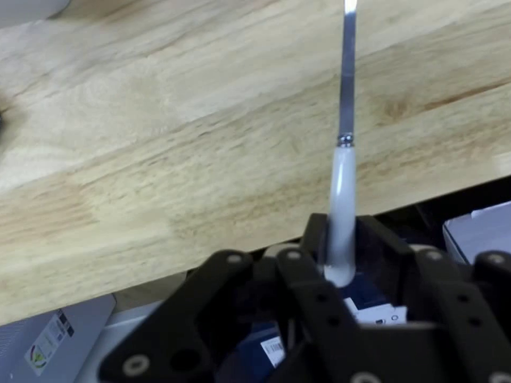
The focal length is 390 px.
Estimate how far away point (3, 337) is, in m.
0.890
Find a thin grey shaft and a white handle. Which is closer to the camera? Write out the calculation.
Thin grey shaft: pixel (347, 134), depth: about 16.6 cm
White handle: pixel (340, 264), depth: about 12.4 cm
Comparison: 12.4 < 16.6
Closer: white handle
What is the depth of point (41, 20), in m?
0.251
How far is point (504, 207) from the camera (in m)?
0.563
